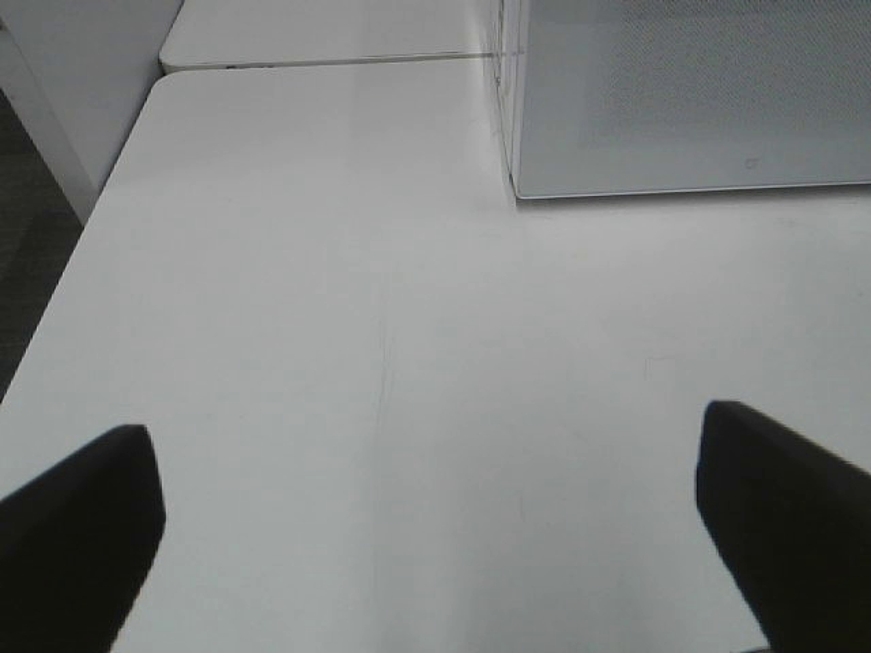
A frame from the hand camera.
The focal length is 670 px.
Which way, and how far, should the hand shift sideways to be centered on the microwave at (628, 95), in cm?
Right by 14.4 cm
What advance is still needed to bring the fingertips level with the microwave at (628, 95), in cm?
39.3 cm
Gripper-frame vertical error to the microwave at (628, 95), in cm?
Up by 3.6 cm
